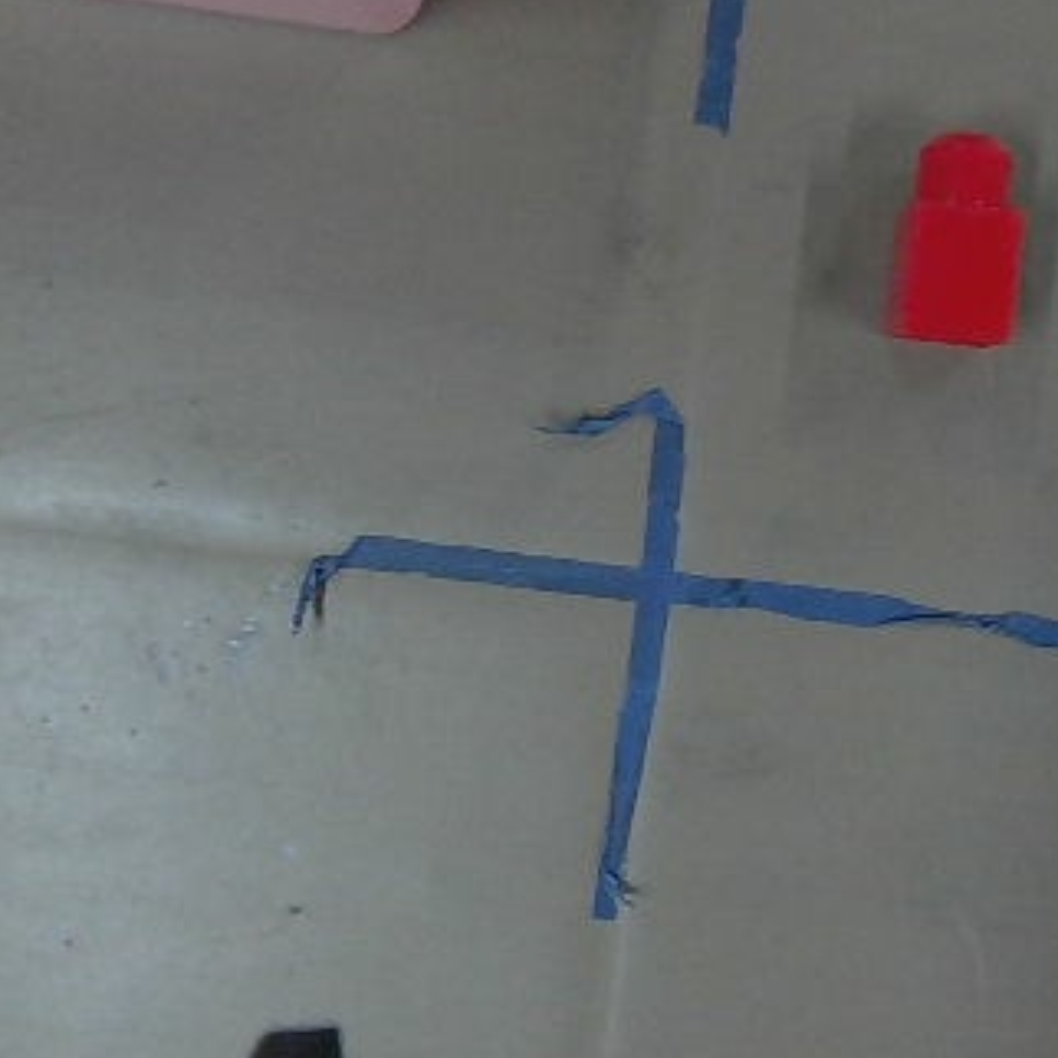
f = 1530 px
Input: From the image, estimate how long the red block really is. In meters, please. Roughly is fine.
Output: approx. 0.06 metres
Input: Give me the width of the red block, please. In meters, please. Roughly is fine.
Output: approx. 0.03 metres
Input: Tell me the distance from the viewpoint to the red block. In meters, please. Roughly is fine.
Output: approx. 0.42 metres
